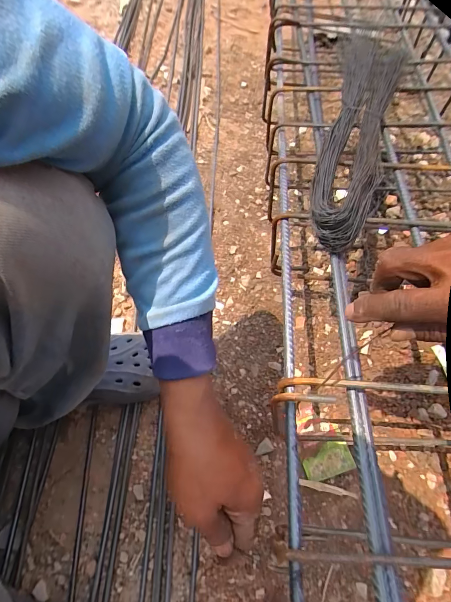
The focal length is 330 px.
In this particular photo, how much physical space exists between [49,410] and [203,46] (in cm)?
110.9

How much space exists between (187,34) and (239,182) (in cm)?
76.3

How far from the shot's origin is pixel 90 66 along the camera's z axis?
0.168 metres

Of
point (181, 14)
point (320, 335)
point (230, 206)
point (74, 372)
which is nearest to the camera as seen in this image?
point (74, 372)

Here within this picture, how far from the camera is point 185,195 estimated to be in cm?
22.7

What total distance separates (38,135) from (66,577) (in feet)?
1.671

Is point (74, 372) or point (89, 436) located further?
point (89, 436)

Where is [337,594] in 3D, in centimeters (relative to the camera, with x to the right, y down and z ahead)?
(13.0, 34.0, 38.6)

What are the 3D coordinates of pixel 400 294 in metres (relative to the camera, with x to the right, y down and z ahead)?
(0.118, -0.004, 0.224)

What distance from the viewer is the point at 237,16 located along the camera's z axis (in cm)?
117.2

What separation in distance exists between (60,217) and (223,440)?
0.605 feet

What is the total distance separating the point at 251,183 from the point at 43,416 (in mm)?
570

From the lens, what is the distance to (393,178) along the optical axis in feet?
2.243

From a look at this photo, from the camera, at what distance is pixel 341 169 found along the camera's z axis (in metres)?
0.701

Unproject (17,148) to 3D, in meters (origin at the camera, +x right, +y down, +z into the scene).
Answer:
(-0.091, -0.067, 0.147)

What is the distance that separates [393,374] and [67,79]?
508 millimetres

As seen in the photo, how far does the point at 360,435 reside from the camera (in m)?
0.294

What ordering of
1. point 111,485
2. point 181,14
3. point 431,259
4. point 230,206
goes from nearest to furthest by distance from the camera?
point 431,259
point 111,485
point 230,206
point 181,14

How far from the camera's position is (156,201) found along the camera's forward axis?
0.220 meters

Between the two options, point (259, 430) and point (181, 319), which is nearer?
point (181, 319)

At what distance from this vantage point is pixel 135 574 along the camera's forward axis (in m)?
0.411

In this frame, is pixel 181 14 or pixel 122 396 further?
pixel 181 14

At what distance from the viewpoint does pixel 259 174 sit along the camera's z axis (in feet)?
2.389
